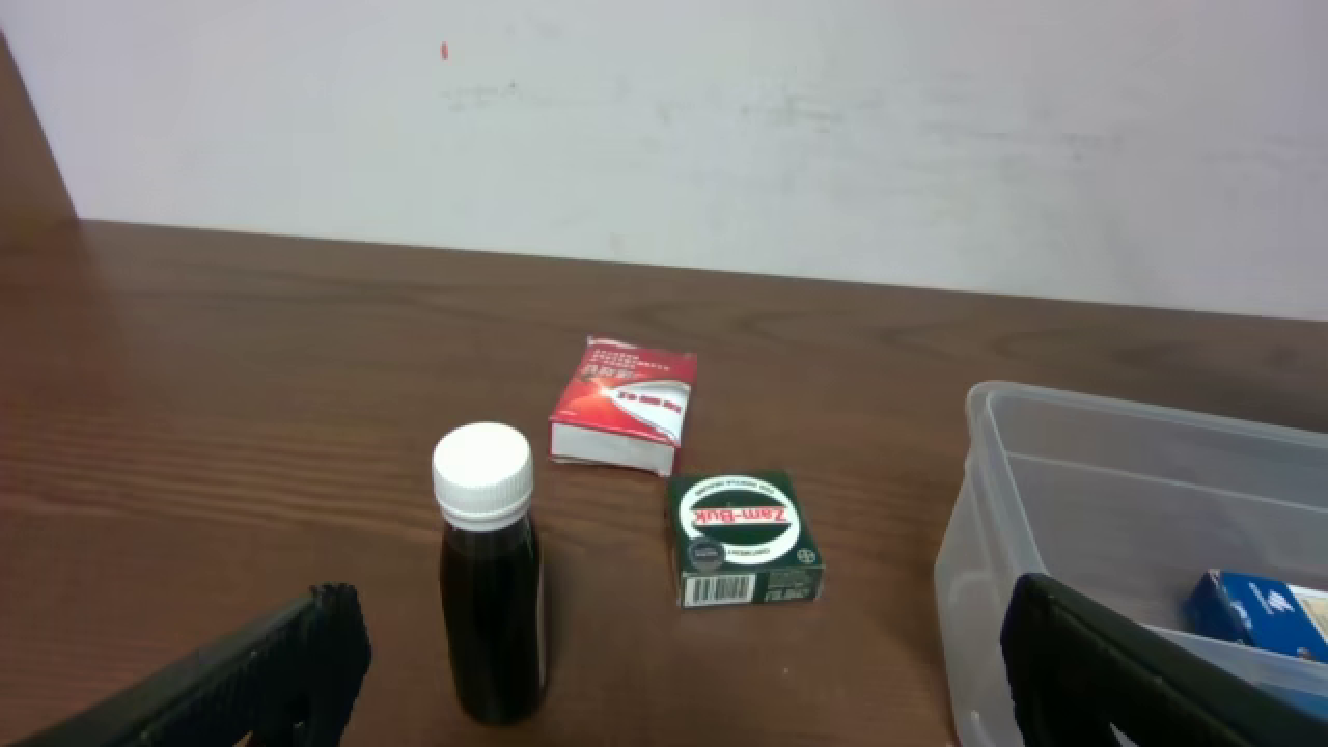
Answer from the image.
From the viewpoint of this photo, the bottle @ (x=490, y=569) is 20.8 centimeters away.
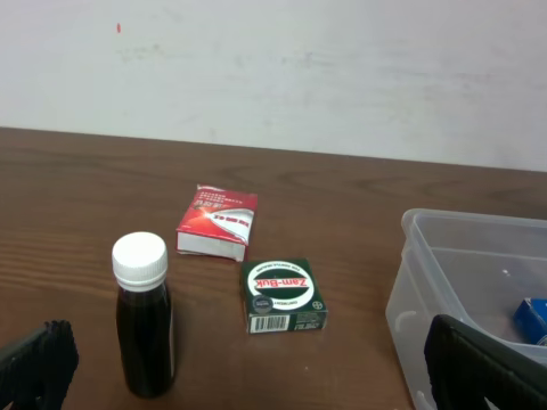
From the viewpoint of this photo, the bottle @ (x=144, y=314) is 20.8 centimeters away.
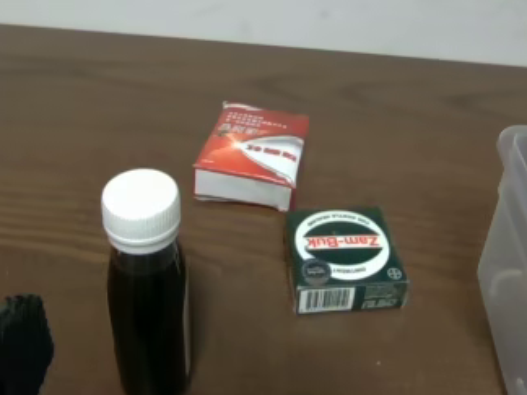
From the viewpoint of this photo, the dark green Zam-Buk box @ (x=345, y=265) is 29.6 centimeters away.
